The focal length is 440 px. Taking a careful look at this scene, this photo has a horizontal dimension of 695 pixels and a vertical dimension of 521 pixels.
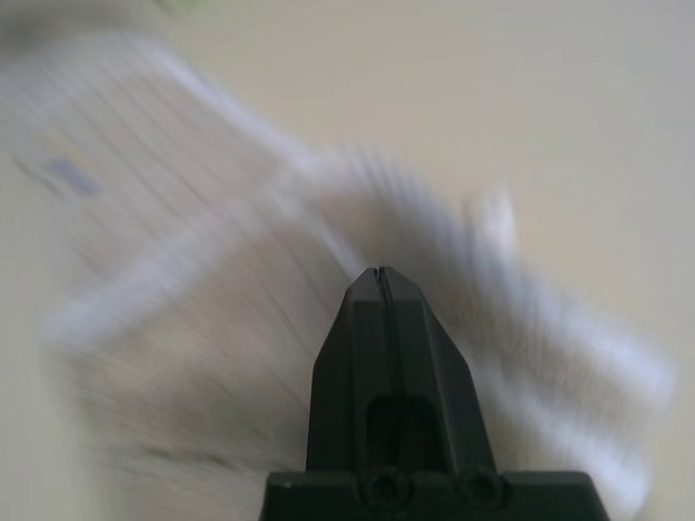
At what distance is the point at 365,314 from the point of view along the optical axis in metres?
0.10

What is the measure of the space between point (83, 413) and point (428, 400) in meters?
0.15

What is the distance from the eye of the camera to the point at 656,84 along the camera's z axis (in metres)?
0.20

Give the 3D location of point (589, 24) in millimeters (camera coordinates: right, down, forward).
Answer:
(134, -130, 239)

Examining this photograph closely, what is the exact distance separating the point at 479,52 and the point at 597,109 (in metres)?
0.08

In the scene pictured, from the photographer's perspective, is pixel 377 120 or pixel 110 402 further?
pixel 377 120

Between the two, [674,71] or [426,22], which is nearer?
[674,71]

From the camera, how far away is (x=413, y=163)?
207 mm

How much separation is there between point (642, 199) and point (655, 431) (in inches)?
3.48

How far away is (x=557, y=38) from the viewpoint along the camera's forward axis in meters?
0.24

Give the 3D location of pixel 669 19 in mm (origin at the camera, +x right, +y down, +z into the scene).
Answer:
(166, -124, 224)

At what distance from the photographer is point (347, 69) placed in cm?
26.9

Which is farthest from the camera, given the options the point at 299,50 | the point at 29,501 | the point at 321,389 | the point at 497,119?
the point at 299,50

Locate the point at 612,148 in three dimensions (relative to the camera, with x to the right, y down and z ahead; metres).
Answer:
(0.113, -0.048, 0.186)

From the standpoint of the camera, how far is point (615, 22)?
0.770 ft

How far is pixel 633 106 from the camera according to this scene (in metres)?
0.20

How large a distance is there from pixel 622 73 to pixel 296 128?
0.17m

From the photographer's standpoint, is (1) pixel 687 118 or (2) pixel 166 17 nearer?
(1) pixel 687 118

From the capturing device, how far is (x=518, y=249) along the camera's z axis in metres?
0.17

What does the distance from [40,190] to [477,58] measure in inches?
10.30

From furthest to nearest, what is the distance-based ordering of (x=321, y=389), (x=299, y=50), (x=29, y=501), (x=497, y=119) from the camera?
(x=299, y=50) → (x=497, y=119) → (x=29, y=501) → (x=321, y=389)

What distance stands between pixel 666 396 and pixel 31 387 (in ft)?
0.76

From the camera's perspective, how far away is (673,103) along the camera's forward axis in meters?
0.19
